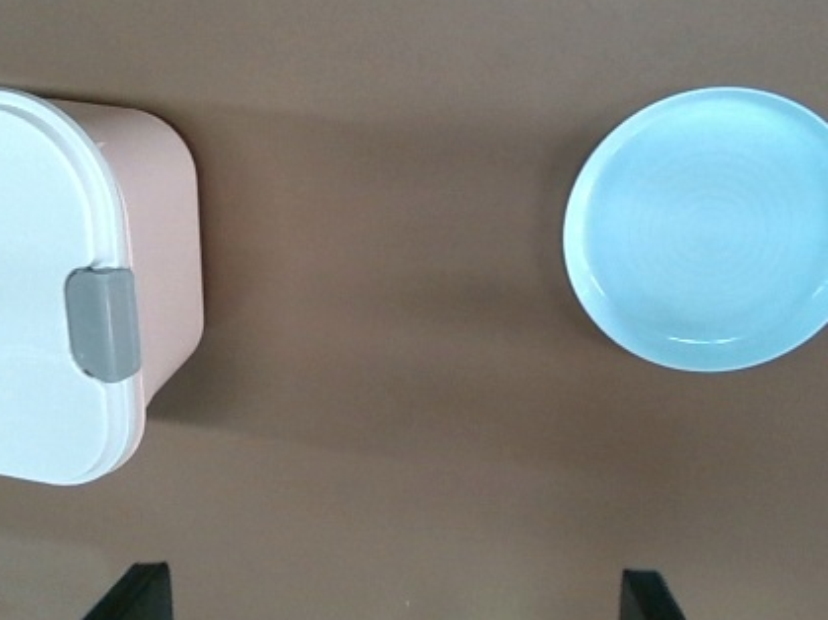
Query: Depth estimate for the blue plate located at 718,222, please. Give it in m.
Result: Looks like 0.48 metres.
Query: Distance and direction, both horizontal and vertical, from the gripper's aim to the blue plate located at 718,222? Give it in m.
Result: Move 0.18 metres to the right and 0.08 metres up.
